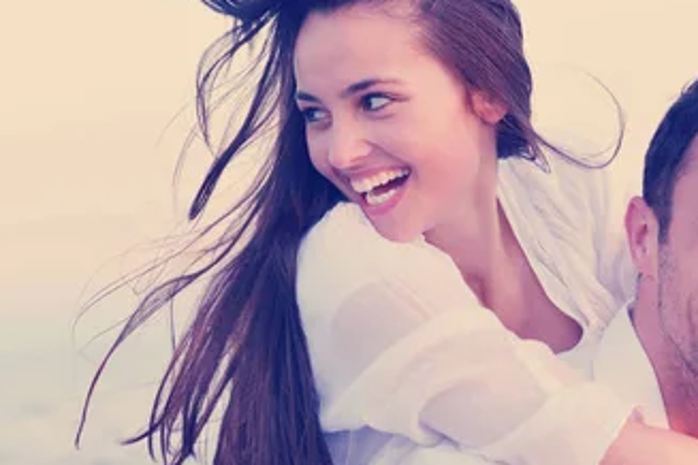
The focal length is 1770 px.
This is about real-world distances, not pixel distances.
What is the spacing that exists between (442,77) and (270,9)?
1.22 ft

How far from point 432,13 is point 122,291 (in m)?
1.19

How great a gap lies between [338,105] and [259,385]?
0.55m

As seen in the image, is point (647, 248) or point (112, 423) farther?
point (112, 423)

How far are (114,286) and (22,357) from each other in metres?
7.89

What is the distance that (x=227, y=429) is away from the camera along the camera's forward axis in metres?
3.42

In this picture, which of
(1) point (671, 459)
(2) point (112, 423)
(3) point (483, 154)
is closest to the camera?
(1) point (671, 459)

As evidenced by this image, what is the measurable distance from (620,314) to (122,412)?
8.08 metres

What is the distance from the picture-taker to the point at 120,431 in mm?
10758

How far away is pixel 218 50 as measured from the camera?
3.64 m

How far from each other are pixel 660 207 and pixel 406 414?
0.57m

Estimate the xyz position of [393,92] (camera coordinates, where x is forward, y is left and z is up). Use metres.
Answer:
(3.27, -0.08, 0.26)

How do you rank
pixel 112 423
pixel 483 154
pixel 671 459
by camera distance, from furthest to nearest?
1. pixel 112 423
2. pixel 483 154
3. pixel 671 459

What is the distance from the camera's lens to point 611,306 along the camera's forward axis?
11.1 ft

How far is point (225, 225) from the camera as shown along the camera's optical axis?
360 centimetres

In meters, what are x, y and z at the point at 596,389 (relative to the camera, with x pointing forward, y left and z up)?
(2.98, -0.42, -0.26)

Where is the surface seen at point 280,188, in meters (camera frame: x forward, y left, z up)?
(3.49, 0.13, 0.09)

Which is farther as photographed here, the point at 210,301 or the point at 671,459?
the point at 210,301

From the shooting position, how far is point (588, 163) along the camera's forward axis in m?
3.63

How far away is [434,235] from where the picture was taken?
11.2 ft

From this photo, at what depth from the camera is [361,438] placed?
10.9ft

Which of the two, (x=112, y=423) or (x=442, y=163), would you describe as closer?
(x=442, y=163)

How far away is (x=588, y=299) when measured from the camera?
3356 millimetres
